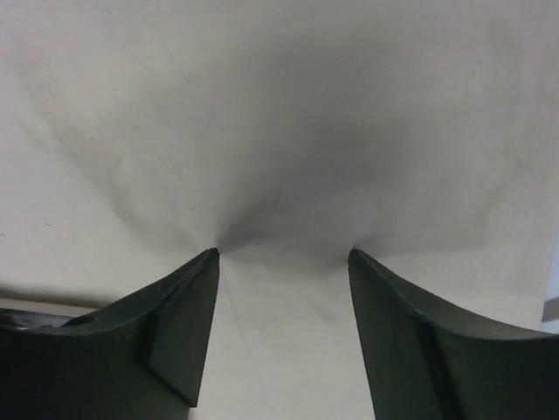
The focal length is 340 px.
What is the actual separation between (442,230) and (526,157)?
40 millimetres

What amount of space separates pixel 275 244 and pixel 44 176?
4.03 inches

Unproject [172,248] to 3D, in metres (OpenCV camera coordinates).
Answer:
(-0.053, 0.015, 0.160)

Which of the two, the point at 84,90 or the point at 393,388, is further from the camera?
the point at 84,90

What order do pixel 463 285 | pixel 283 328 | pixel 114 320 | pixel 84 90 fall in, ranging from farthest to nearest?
1. pixel 283 328
2. pixel 463 285
3. pixel 84 90
4. pixel 114 320

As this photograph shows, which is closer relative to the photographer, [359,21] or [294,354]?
[359,21]

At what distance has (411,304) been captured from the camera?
0.084 metres

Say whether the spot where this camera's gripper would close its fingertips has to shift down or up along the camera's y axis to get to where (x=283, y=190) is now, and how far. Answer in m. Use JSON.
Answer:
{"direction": "up", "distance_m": 0.028}

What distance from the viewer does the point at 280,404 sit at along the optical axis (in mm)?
229

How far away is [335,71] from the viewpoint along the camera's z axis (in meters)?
0.111

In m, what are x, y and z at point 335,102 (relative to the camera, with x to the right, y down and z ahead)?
(0.017, -0.038, 0.117)

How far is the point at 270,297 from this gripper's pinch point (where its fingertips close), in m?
0.033

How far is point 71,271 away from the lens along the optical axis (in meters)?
0.174

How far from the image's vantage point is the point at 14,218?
15.8cm

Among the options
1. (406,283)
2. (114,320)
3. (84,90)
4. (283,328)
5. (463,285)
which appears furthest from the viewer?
(283,328)

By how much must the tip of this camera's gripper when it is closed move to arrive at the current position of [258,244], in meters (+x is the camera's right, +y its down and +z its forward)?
(-0.011, -0.005, 0.005)

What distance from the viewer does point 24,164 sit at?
5.56 inches

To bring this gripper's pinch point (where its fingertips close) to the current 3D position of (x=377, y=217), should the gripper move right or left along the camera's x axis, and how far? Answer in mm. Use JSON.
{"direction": "right", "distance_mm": 39}

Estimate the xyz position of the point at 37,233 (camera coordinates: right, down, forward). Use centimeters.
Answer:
(-11.9, 0.8, 16.2)

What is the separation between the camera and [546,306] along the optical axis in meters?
0.161

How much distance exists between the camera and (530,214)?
13.5 cm

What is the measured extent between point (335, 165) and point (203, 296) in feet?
0.220

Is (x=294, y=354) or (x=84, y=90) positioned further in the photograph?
(x=294, y=354)

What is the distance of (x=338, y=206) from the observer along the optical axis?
14.0 cm

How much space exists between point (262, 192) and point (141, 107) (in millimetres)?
54

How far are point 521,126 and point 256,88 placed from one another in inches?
3.60

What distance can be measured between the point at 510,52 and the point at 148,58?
0.378 ft
